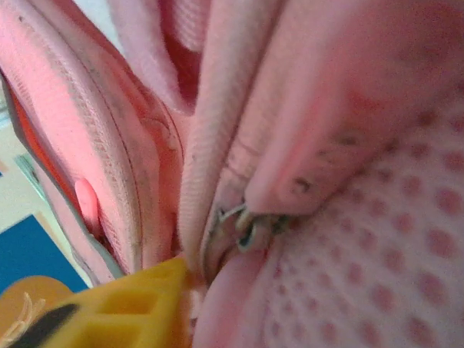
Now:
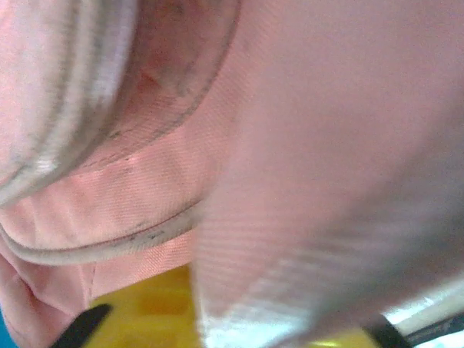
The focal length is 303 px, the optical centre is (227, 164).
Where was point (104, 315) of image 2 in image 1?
on the gripper
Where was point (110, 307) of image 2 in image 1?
on the gripper
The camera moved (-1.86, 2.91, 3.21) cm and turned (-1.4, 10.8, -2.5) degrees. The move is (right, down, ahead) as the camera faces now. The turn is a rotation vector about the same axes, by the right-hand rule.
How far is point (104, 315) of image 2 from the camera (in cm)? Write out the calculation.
Same point in image 1: it moves with the camera, so can't triangulate
Depth by eye ≈ 6.0 cm
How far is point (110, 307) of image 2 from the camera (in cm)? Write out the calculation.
Same point in image 1: it moves with the camera, so can't triangulate
Depth by eye ≈ 6.3 cm
